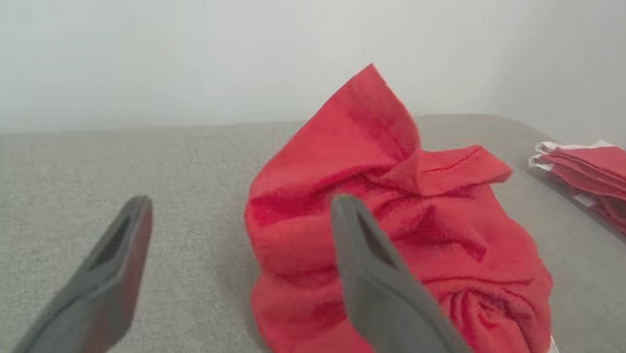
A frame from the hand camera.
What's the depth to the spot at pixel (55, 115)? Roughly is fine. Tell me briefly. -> It's 485 mm away.
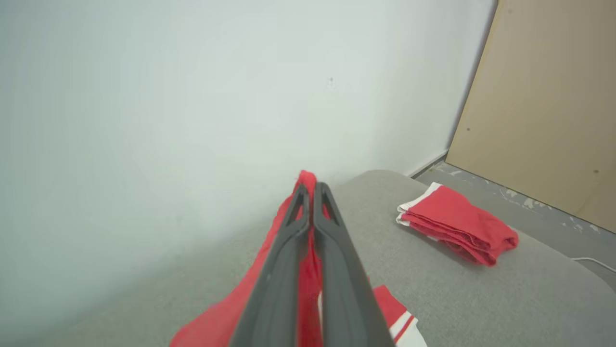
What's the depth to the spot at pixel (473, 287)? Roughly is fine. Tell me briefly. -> It's 315 mm away.
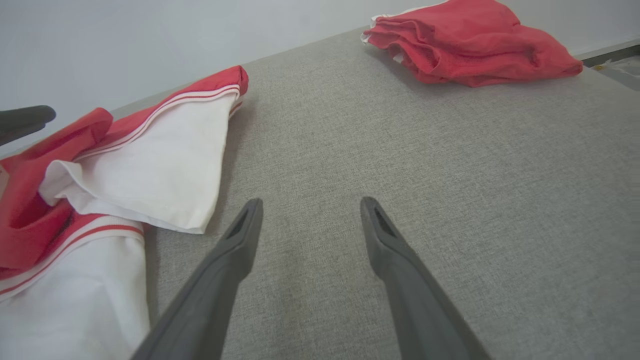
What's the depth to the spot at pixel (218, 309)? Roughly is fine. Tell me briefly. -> It's 68 mm away.
